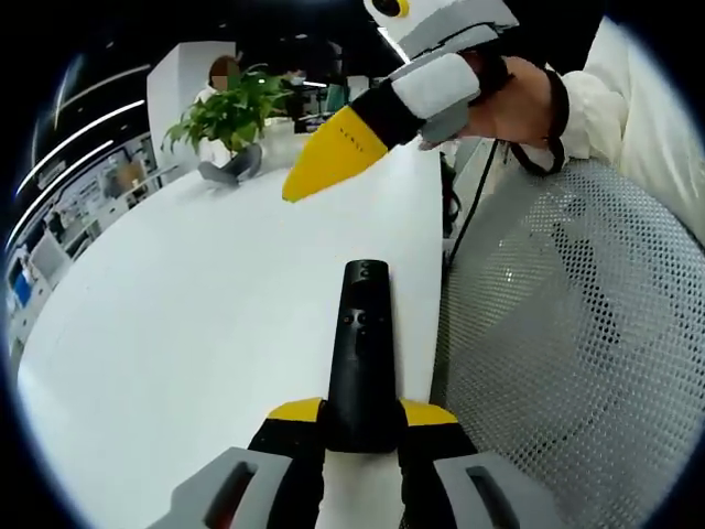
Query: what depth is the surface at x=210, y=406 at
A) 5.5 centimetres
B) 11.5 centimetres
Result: B) 11.5 centimetres
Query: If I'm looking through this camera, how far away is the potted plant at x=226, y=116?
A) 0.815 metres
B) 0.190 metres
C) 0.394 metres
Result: C) 0.394 metres
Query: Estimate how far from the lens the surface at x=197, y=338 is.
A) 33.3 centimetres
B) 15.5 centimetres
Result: B) 15.5 centimetres
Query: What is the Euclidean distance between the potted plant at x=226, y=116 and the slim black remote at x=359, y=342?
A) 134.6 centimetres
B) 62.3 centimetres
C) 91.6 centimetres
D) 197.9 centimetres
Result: B) 62.3 centimetres
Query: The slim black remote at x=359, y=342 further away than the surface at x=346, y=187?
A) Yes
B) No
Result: B) No
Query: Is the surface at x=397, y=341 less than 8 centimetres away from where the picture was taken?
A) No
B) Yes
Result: A) No
